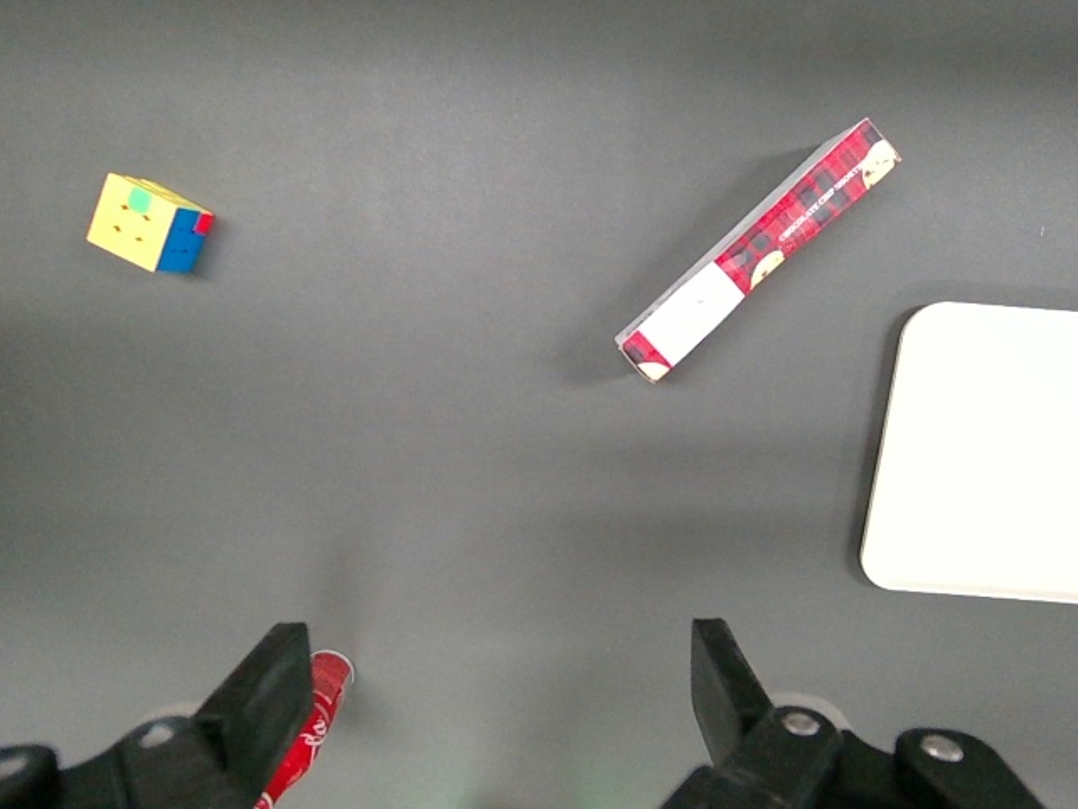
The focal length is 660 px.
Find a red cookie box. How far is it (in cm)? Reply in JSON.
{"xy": [757, 253], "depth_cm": 46.6}
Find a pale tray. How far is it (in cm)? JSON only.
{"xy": [984, 447], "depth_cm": 58.4}
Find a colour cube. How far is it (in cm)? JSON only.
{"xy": [152, 226], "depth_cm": 49.5}
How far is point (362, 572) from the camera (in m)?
0.612
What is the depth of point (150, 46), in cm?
52.3
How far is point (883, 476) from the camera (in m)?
0.590
